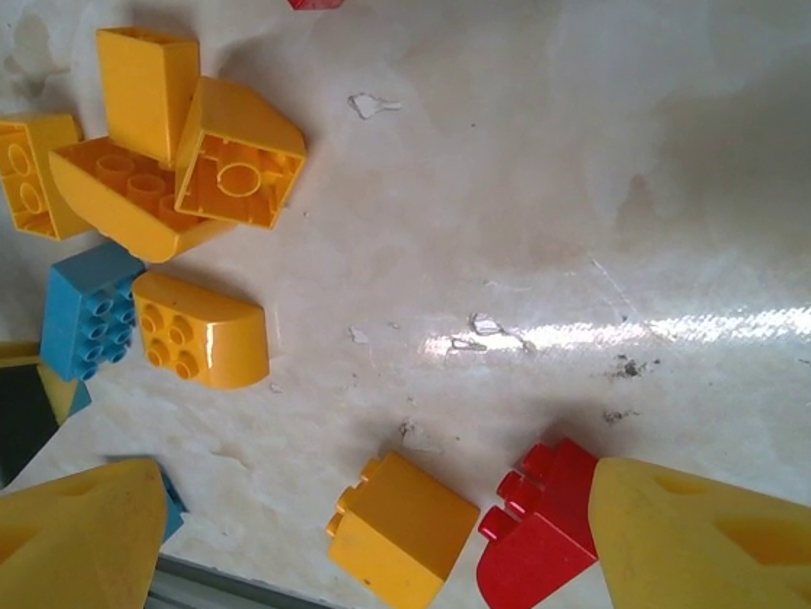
<question>Seen from the wrist camera, is moving the yellow cube brick at (149, 70) toward the yellow lego at (400, 527) a move to the right or to the left? Return JSON.</question>
<answer>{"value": "right"}</answer>
<question>If the small blue brick at (89, 324) were picked up and set down at the yellow lego at (400, 527), which way would it have moved across the image: left or right? Return JSON.</question>
<answer>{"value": "right"}</answer>
<question>To drag the yellow lego at (400, 527) across to the small blue brick at (89, 324), does it go up or down in the image? Return JSON.</question>
<answer>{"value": "up"}</answer>
<question>Taking the small blue brick at (89, 324) as the starting point, is the yellow cube brick at (149, 70) up or down in the frame? Return JSON.</question>
<answer>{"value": "up"}</answer>
